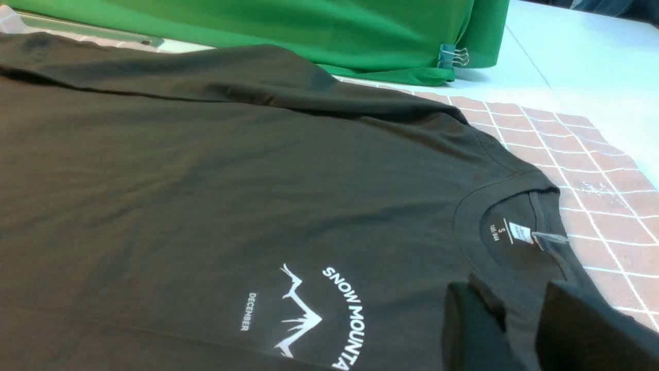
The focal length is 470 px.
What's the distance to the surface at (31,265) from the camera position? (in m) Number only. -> 0.299
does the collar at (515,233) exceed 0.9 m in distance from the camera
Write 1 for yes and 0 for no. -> 0
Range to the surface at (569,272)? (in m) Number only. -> 0.364
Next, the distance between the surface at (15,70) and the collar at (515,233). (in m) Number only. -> 0.518
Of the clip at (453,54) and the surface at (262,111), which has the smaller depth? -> surface at (262,111)
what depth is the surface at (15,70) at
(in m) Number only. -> 0.484
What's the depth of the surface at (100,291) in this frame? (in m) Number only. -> 0.290
